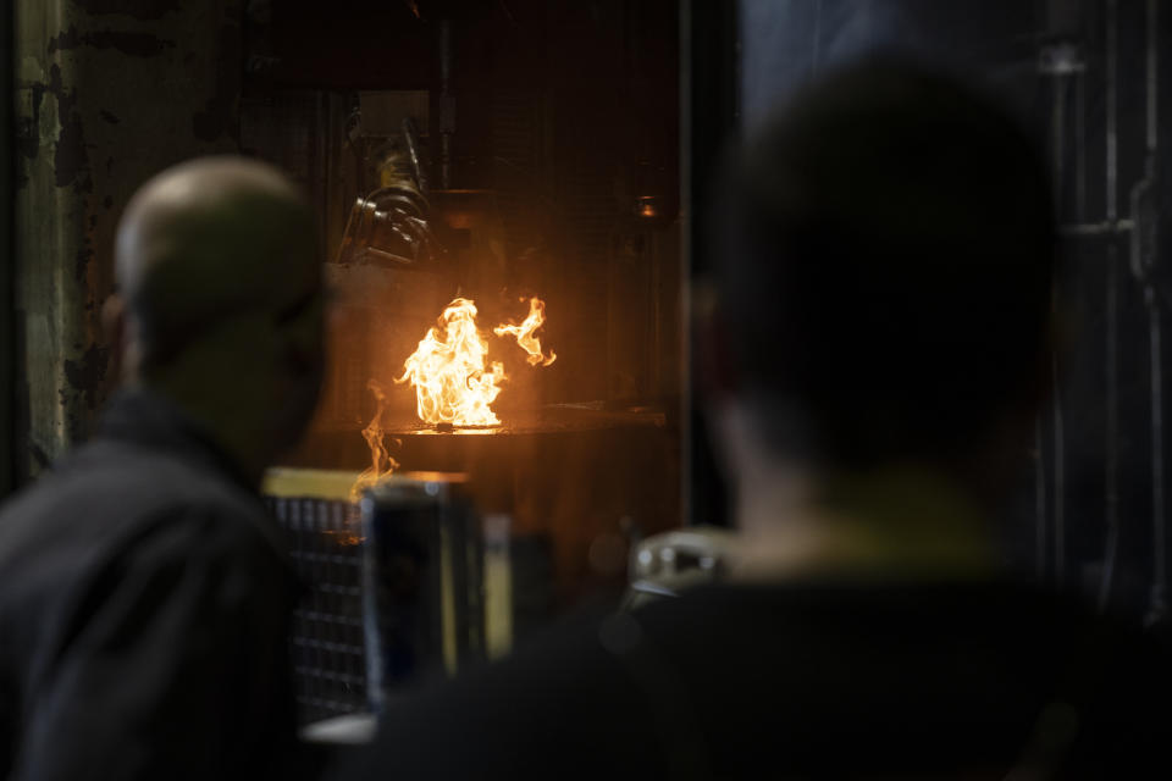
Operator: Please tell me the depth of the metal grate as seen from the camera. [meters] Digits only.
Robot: 2.87
